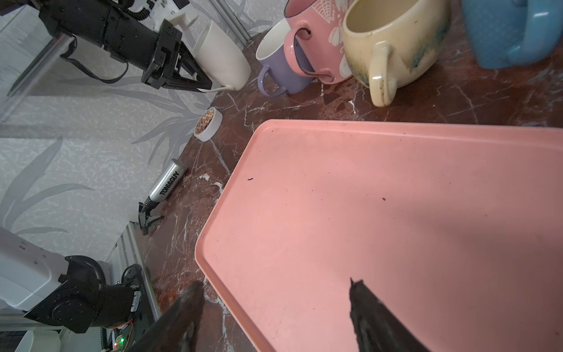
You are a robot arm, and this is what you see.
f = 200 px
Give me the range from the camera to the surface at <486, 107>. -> It's about 0.187 metres away.
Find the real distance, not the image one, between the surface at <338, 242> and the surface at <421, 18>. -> Straight line: 0.213 metres.
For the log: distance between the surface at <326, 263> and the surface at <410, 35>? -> Straight line: 0.223 metres.
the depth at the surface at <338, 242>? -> It's about 0.214 metres away.
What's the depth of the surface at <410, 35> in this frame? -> Estimated at 0.185 metres.
